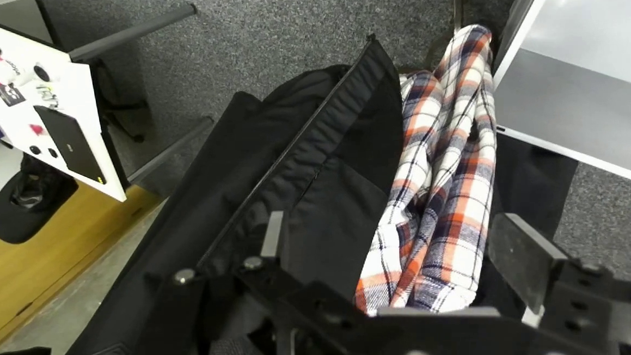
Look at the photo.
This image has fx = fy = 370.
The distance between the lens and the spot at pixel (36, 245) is 2.7 metres.
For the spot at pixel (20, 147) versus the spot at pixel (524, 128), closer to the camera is the spot at pixel (524, 128).
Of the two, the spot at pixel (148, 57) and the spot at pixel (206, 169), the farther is the spot at pixel (148, 57).
